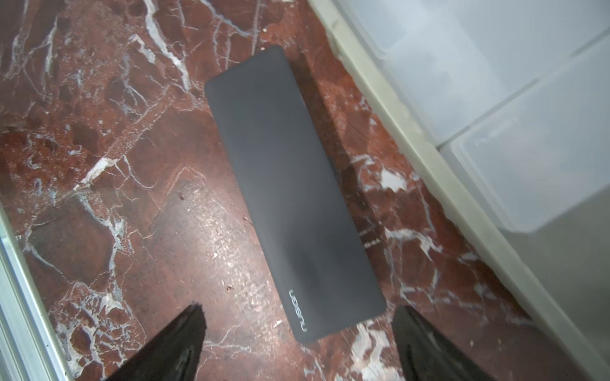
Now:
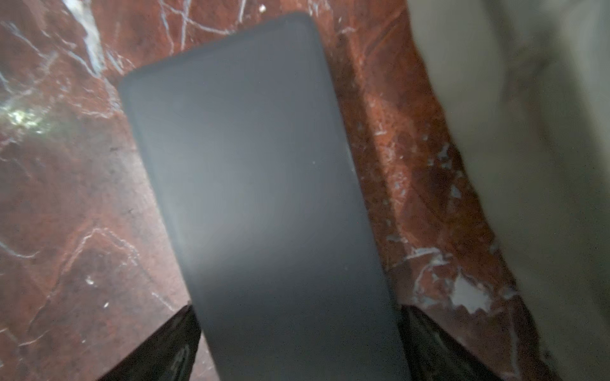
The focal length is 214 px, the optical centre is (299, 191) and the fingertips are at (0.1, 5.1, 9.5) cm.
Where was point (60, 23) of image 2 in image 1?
[171, 72]
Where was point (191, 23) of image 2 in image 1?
[230, 61]
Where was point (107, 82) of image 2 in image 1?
[191, 94]
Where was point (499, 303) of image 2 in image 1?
[411, 183]
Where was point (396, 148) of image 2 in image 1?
[336, 103]
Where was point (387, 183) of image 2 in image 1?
[334, 122]
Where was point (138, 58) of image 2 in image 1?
[206, 81]
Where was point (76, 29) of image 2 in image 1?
[178, 73]
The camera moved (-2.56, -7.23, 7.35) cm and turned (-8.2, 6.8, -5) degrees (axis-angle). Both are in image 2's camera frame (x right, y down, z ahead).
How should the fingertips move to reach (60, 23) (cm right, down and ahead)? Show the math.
Same point in image 1: (171, 72)
Lens distortion: small
Without the rotation = (171, 72) rotated by (8.2, -6.8, 5) degrees = (132, 0)
Disparity in x = 132 - 60 = 72 px
Pixels from centre = 132 - 299 = -167 px
Depth = (focal length * move right - pixels from centre * move ahead) / disparity = (214 * (-2.56) - (-167) * 7.35) / 72 = (-547.84 - (-1227.45)) / 72 = 679.61 / 72 = 9.4 cm
Right of the camera: about -10.5 cm
Down from the camera: about -6.8 cm
Offset = (right, down, depth) - fingertips = (-10.5, -6.8, 9.4) - (0.1, 5.1, 9.5) = (-10.6, -11.9, -0.1) cm
If I closed now, would that point be between the fingertips? no
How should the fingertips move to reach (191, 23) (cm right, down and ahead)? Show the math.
Same point in image 1: (230, 61)
Lens distortion: small, but non-square pixels can throw off triangulation
Estimated depth: about 9.2 cm
Right of the camera: about -4.6 cm
Down from the camera: about -6.7 cm
Offset = (right, down, depth) - fingertips = (-4.6, -6.7, 9.2) - (0.1, 5.1, 9.5) = (-4.7, -11.8, -0.3) cm
If I closed now, would that point be between the fingertips? no
